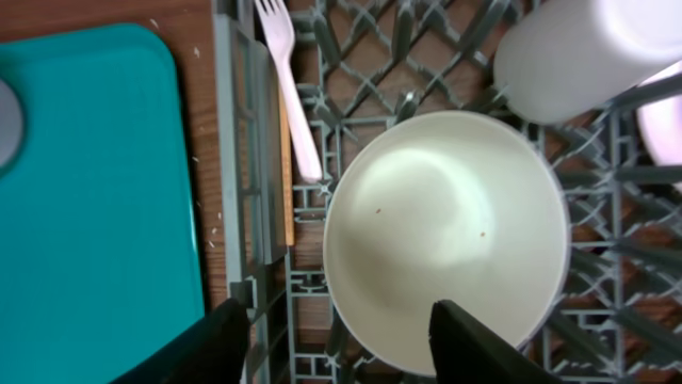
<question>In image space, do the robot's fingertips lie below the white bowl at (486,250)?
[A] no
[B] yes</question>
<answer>B</answer>
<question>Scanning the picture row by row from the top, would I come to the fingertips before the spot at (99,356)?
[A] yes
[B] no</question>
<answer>A</answer>
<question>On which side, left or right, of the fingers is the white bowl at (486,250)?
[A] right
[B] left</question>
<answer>A</answer>
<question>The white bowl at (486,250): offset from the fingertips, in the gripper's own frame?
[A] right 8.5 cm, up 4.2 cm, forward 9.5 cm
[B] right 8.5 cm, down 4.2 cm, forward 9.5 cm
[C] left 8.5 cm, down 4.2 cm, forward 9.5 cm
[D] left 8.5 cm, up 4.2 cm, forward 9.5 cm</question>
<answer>B</answer>
